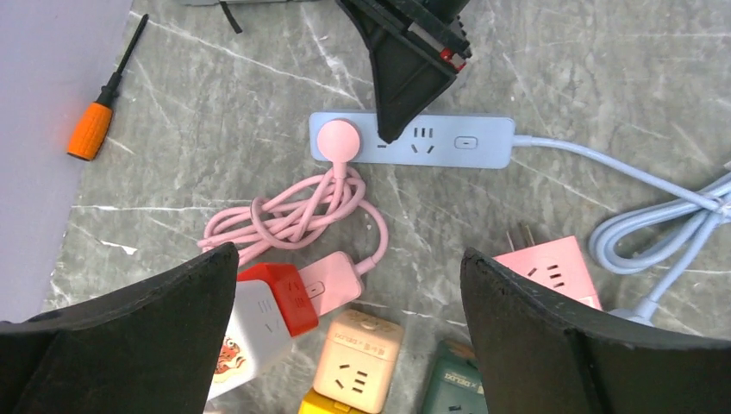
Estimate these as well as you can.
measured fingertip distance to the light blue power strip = 8.1 inches.
